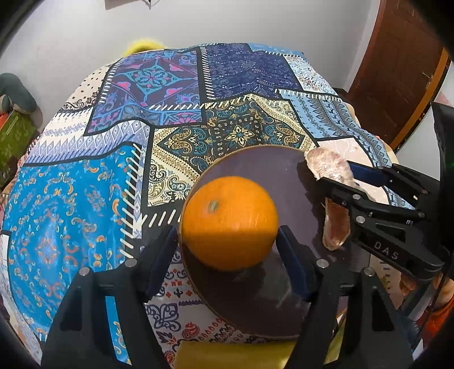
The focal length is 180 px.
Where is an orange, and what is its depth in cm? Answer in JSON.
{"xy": [229, 222], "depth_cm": 9.6}
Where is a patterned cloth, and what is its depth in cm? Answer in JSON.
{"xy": [159, 114], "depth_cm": 23.3}
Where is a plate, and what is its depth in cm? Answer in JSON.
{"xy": [254, 299], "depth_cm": 11.7}
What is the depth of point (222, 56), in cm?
33.4
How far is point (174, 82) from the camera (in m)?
0.276
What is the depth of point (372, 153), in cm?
22.4
